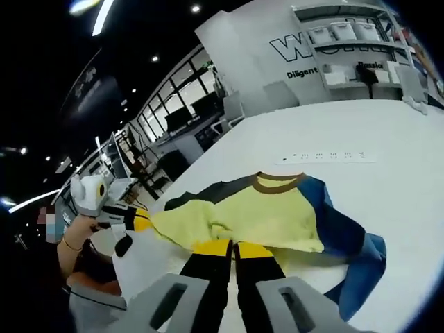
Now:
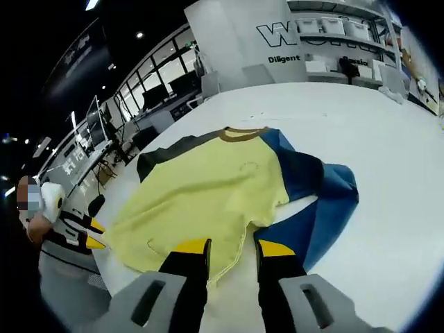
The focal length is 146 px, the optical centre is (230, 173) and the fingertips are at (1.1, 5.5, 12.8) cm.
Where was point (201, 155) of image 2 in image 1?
[234, 207]
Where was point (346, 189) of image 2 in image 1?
[377, 259]
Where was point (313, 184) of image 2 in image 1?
[352, 250]
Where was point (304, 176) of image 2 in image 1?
[344, 240]
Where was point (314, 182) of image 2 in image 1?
[353, 248]
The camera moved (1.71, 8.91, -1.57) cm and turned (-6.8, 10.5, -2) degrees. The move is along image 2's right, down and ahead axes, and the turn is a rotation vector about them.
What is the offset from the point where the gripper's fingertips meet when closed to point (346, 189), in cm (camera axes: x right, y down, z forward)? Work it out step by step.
Match in image 1: (377, 259)
Lens distortion: too large to triangulate
Estimated depth ≈ 15.1 cm
Right of the camera ≈ 15.7 cm
Down from the camera ≈ 2.1 cm
From the fingertips = (right, down, depth) − fingertips = (15.7, 2.1, 15.1) − (1.1, 5.5, 12.8) = (14.6, -3.4, 2.3) cm
Would the fingertips close on that exact spot? no
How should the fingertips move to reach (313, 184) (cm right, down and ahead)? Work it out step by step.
Match in image 1: (352, 250)
Lens distortion: too large to triangulate
Estimated depth ≈ 17.7 cm
Right of the camera ≈ 11.5 cm
Down from the camera ≈ 1.6 cm
From the fingertips = (right, down, depth) − fingertips = (11.5, 1.6, 17.7) − (1.1, 5.5, 12.8) = (10.4, -3.9, 4.9) cm
Would the fingertips close on that exact spot? no
